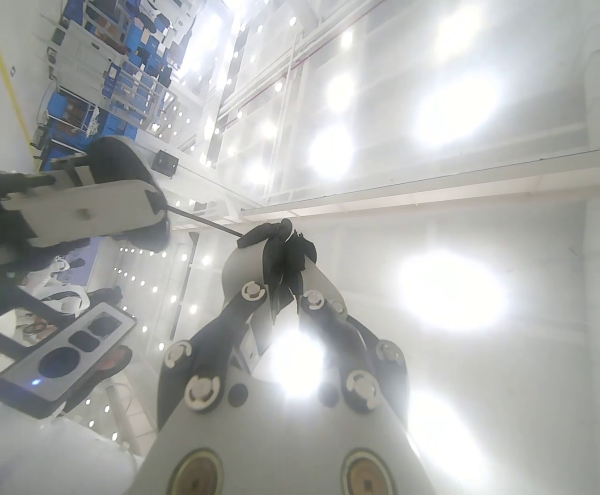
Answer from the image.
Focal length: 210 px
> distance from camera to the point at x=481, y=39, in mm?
2061 mm
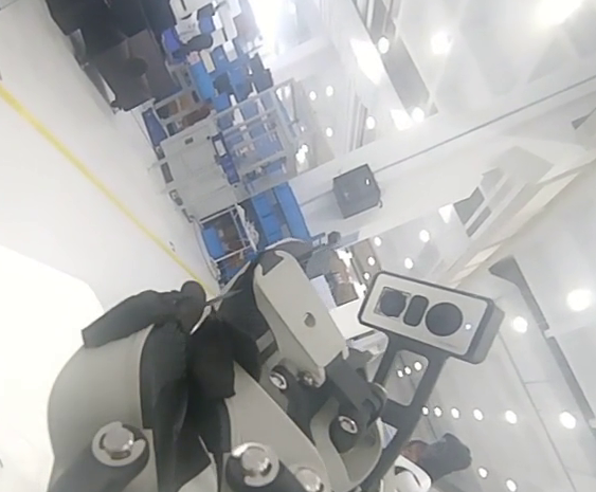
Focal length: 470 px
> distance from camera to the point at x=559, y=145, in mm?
8004 mm
